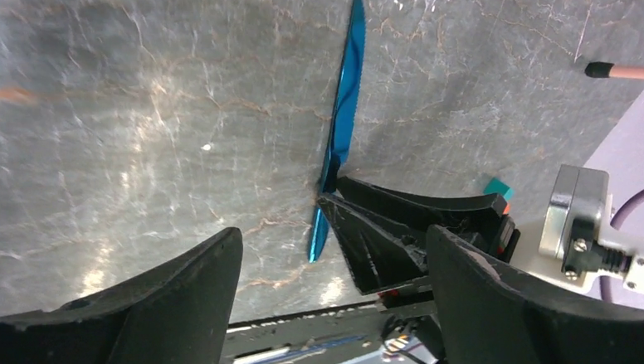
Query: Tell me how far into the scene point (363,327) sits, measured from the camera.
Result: 0.489 meters
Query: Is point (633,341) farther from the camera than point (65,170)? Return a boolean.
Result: false
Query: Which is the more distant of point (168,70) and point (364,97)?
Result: point (364,97)
